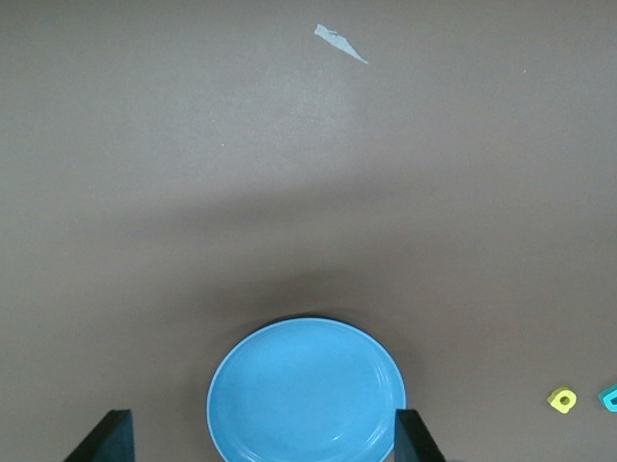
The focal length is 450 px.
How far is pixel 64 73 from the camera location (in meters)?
0.384

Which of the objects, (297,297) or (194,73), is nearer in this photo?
(194,73)

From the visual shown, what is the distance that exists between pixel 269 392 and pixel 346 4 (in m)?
0.373

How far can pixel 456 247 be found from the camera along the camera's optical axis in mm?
440

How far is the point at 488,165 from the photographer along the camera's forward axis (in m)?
0.429

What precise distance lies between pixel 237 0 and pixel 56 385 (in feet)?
1.335

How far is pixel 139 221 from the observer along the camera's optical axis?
0.410m

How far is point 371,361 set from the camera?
44.2 centimetres

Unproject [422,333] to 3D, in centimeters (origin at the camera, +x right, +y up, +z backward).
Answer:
(11.7, -10.5, -45.3)

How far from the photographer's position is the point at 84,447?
0.119 m

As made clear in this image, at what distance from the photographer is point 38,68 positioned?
15.00 inches

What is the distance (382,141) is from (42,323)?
14.61 inches

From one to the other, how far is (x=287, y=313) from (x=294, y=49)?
0.806ft

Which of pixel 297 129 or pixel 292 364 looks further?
pixel 292 364

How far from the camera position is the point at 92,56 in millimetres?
383

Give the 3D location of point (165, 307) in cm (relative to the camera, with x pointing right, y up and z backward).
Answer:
(-14.0, -7.5, -42.7)

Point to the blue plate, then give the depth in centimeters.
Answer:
(307, 405), 45.0 centimeters
